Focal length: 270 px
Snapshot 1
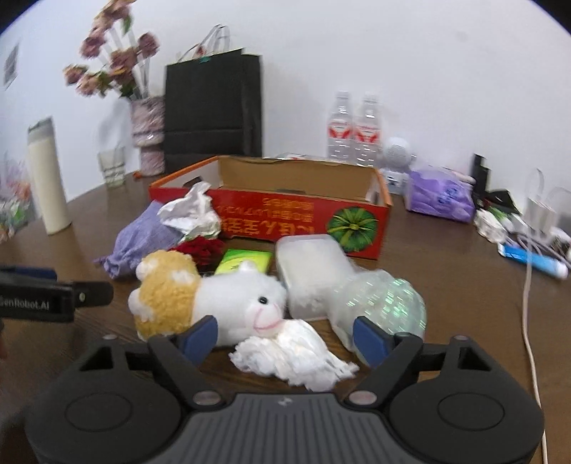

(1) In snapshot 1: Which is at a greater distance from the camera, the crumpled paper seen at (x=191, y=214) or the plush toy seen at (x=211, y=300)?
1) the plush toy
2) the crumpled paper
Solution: 2
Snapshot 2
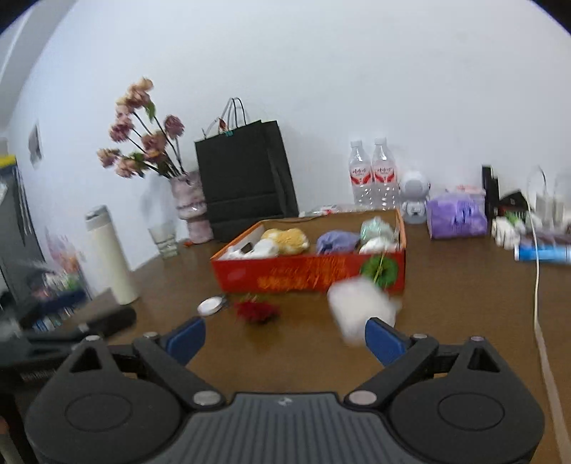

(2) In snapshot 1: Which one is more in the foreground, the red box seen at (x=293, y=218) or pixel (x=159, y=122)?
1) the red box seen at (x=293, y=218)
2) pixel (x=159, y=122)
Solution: 1
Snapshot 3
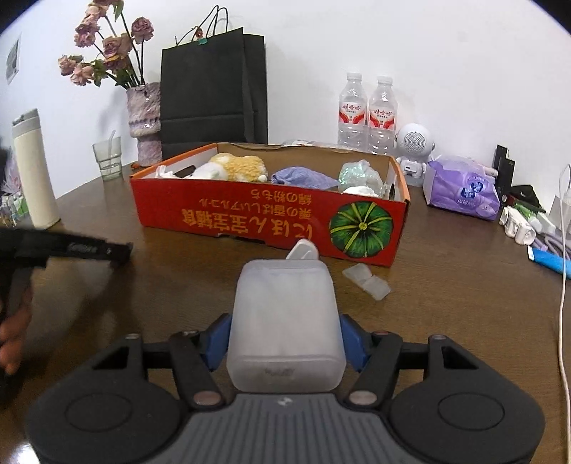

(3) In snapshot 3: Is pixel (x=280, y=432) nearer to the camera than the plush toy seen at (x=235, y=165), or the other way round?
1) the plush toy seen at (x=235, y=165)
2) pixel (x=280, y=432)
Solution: 2
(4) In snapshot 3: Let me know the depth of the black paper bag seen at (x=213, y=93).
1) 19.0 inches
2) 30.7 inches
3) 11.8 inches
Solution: 1
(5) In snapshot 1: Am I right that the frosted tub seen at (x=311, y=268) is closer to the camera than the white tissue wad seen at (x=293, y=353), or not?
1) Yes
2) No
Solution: 2
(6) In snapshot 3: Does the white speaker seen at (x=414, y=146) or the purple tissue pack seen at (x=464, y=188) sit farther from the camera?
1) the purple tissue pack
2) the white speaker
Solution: 2
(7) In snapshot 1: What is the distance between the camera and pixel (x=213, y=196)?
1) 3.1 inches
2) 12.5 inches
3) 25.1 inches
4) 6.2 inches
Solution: 2
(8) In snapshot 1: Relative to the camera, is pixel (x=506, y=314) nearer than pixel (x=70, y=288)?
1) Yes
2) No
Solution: 2
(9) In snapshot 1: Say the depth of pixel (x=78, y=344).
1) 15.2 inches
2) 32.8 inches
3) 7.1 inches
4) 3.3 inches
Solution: 3
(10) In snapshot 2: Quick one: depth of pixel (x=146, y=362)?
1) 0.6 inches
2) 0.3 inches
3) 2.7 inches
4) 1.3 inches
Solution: 3
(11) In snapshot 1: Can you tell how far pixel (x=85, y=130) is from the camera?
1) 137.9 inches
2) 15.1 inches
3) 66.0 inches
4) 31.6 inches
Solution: 4
